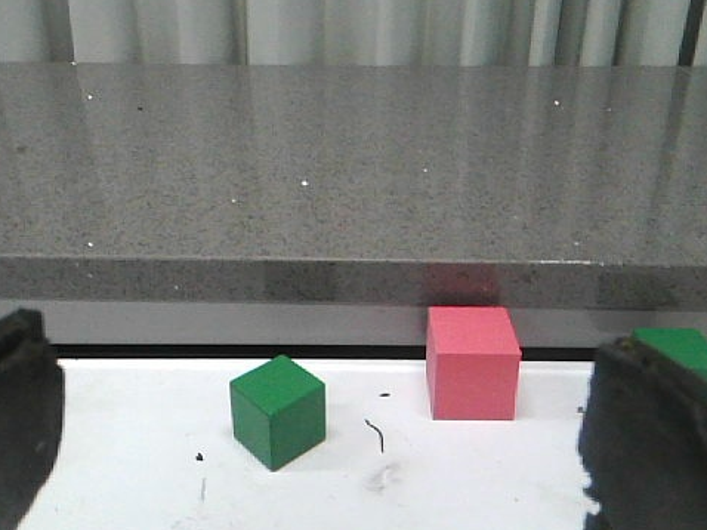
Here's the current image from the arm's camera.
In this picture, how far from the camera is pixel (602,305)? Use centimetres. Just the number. 58.1
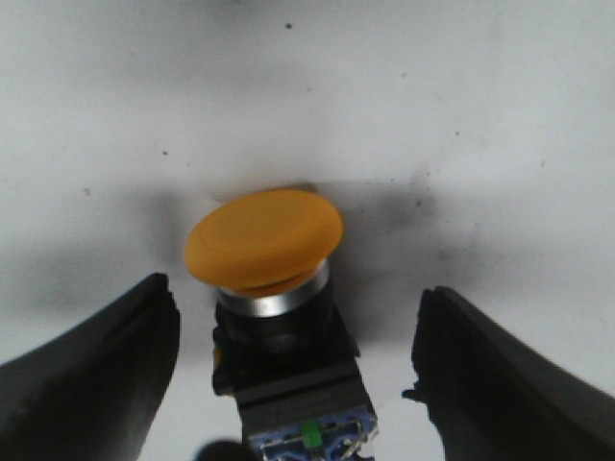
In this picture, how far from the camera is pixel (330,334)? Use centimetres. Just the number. 12.8
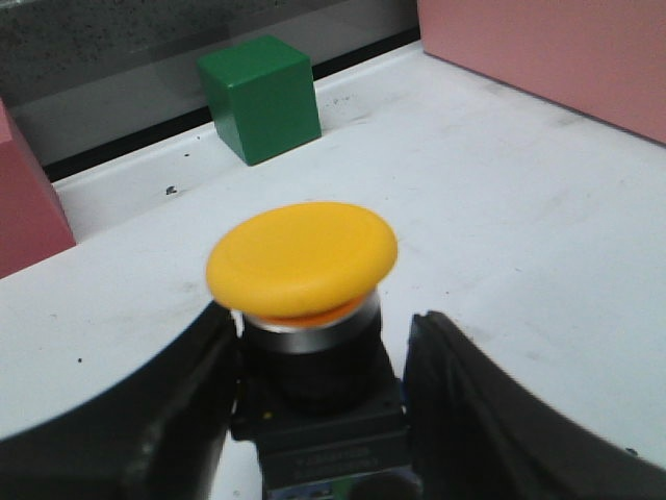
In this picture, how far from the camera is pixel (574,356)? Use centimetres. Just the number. 17.0
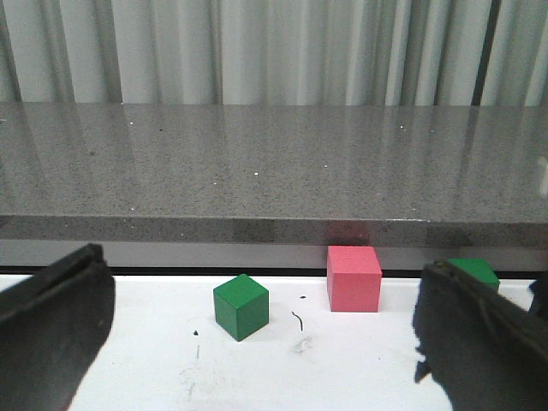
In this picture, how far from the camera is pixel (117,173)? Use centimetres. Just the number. 70.4
